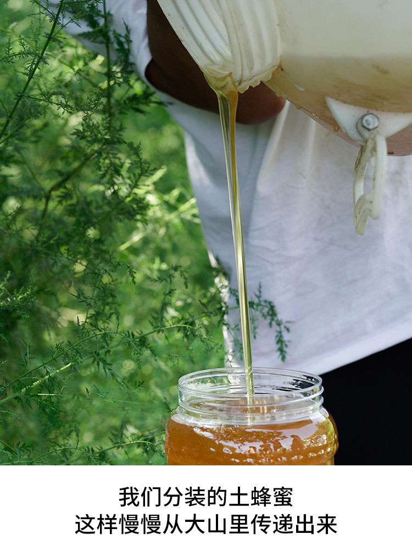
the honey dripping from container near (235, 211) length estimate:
182 mm
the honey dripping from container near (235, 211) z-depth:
554 mm
